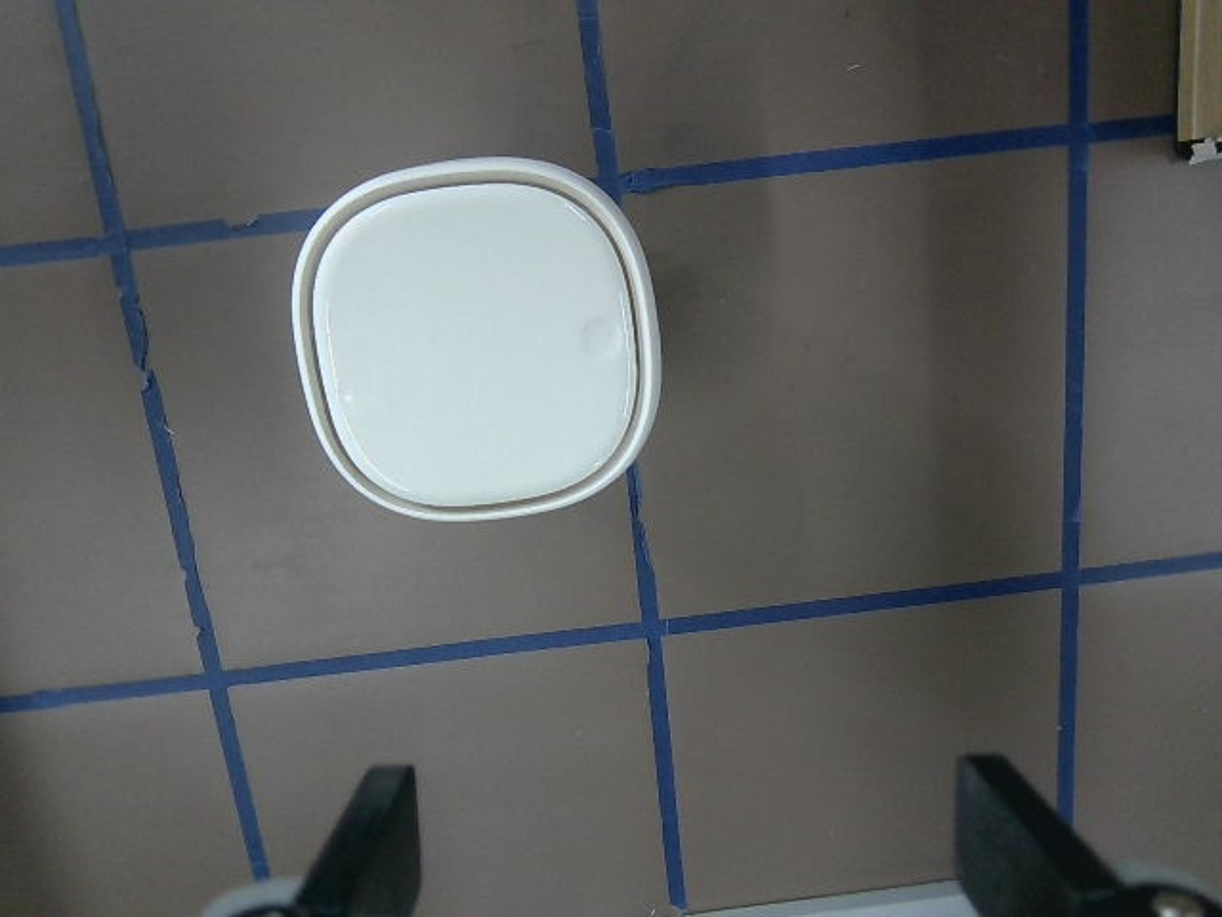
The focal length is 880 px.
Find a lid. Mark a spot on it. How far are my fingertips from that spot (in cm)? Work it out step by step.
Where the fingertips would meet: at (682, 784), depth ~ 16.0 cm
Lid: at (478, 325), depth ~ 31.9 cm
Forward = object depth - fingertip depth = 31.9 - 16.0 = 15.9 cm
Right of the fingertips ~ -6.3 cm
Down from the fingertips ~ -10.6 cm
Distance = sqrt(forward**2 + right**2 + down**2) = sqrt(15.9**2 + (-6.3)**2 + (-10.6)**2) = 20.1 cm
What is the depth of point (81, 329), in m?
0.44
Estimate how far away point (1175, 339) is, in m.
0.47
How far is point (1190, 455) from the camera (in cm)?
48.9
